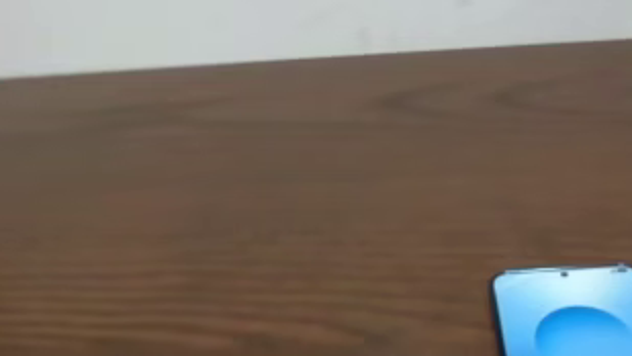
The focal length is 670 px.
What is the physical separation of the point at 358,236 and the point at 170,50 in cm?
31.9

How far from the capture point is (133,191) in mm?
457

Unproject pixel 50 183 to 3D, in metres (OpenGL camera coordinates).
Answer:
(-0.184, -0.004, -0.480)

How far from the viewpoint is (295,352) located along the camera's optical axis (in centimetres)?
31.3

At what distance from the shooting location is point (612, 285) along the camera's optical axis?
30.5cm

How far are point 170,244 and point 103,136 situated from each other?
16.9cm

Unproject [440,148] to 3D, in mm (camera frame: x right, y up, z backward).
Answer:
(86, 20, -450)

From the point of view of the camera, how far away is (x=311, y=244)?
38.0 centimetres

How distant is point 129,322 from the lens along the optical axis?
34.7cm

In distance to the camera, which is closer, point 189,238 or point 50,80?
point 189,238

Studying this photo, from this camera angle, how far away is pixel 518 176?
409 mm

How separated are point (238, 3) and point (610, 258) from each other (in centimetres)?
38.4

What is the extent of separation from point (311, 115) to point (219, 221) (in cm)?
13.6

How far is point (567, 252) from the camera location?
1.128ft

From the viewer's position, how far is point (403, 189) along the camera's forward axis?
413 mm

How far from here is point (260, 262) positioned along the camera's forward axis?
1.227 ft

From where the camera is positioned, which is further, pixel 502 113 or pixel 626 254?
pixel 502 113

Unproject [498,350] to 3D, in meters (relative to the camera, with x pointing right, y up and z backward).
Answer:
(0.083, -0.079, -0.295)

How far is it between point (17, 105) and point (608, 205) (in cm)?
49.2

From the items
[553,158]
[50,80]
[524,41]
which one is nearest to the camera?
[553,158]

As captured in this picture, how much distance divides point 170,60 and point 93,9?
0.077 m

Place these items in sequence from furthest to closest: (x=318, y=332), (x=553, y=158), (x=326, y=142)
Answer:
(x=326, y=142), (x=553, y=158), (x=318, y=332)
